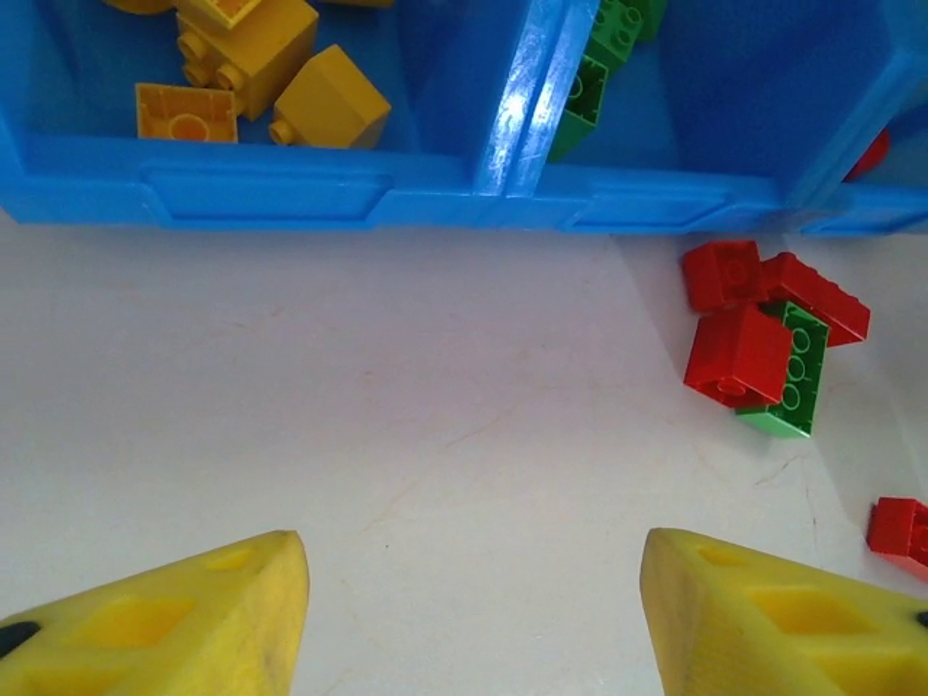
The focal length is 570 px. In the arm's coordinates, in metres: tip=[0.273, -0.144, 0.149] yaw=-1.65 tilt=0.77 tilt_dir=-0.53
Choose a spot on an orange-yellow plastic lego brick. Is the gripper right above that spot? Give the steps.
Orange-yellow plastic lego brick: pixel (329, 108)
Spot straight below the gripper: (336, 514)
Error right in the picture ≈ -0.015 m
Error up in the picture ≈ 0.147 m
Picture right, in the arm's axes = (cos(yaw), sin(yaw)) = (cos(-1.65), sin(-1.65)) = (-0.079, -0.997)
Picture up, in the arm's axes = (-sin(yaw), cos(yaw)) = (0.997, -0.079)
Move = error right × picture right + error up × picture up = -0.015 × (-0.079, -0.997) + 0.147 × (0.997, -0.079) = (0.148, 0.003) m
Target = tip + move = (0.273, -0.144) + (0.148, 0.003) = (0.421, -0.141) m
Distance to move = √(0.148² + 0.003²) = 0.148 m
Lined up (within 0.02 m)? 0.148 ≥ 0.02, so no
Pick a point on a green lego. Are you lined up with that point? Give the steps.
Green lego: pixel (585, 102)
Spot straight below the gripper: (336, 514)
Error right in the picture ≈ 0.091 m
Error up in the picture ≈ 0.169 m
Picture right, in the arm's axes = (cos(yaw), sin(yaw)) = (cos(-1.65), sin(-1.65)) = (-0.079, -0.997)
Picture up, in the arm's axes = (-sin(yaw), cos(yaw)) = (0.997, -0.079)
Move = error right × picture right + error up × picture up = 0.091 × (-0.079, -0.997) + 0.169 × (0.997, -0.079) = (0.161, -0.104) m
Target = tip + move = (0.273, -0.144) + (0.161, -0.104) = (0.434, -0.248) m
Distance to move = √(0.161² + (-0.104)²) = 0.192 m
Lined up (within 0.02 m)? 0.192 ≥ 0.02, so no
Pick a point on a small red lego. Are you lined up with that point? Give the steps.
Small red lego: pixel (722, 274)
Spot straight below the gripper: (336, 514)
Error right in the picture ≈ 0.178 m
Error up in the picture ≈ 0.108 m
Picture right, in the arm's axes = (cos(yaw), sin(yaw)) = (cos(-1.65), sin(-1.65)) = (-0.079, -0.997)
Picture up, in the arm's axes = (-sin(yaw), cos(yaw)) = (0.997, -0.079)
Move = error right × picture right + error up × picture up = 0.178 × (-0.079, -0.997) + 0.108 × (0.997, -0.079) = (0.094, -0.186) m
Target = tip + move = (0.273, -0.144) + (0.094, -0.186) = (0.367, -0.330) m
Distance to move = √(0.094² + (-0.186)²) = 0.208 m
Lined up (within 0.02 m)? 0.208 ≥ 0.02, so no
